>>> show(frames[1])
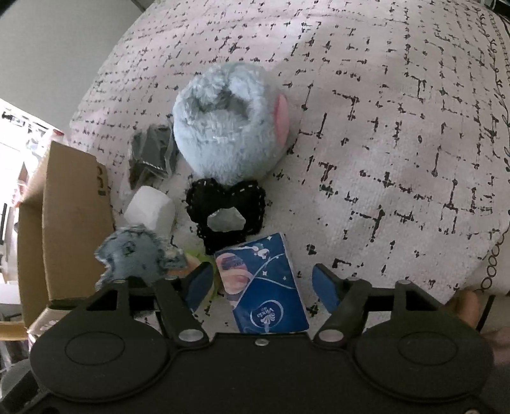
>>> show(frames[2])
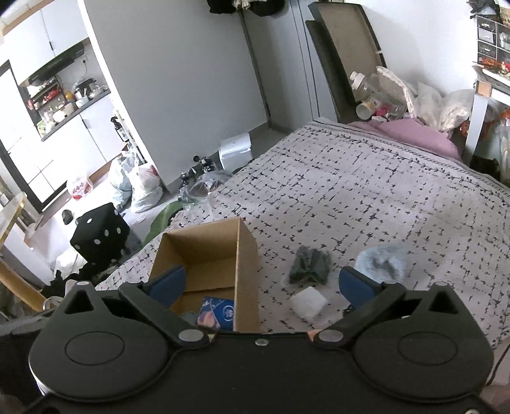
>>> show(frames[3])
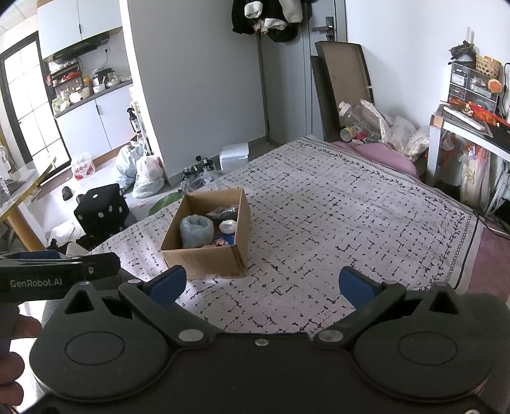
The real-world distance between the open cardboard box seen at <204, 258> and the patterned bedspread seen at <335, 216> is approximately 13 inches.
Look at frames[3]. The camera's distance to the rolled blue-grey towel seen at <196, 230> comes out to 19 inches.
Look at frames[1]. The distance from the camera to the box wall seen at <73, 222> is 7 inches.
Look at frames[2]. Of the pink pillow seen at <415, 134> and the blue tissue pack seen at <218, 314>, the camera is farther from the pink pillow.
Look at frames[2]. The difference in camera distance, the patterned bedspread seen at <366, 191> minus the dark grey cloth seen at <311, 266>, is 5 inches.
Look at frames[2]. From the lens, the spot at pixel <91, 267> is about 44 inches away.
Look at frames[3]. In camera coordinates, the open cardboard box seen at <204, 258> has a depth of 17 inches.
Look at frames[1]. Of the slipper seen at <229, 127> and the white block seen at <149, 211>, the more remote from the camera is the white block.
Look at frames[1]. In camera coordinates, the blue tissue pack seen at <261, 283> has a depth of 5 inches.
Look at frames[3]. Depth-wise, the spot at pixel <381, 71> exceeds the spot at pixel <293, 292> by 21 inches.
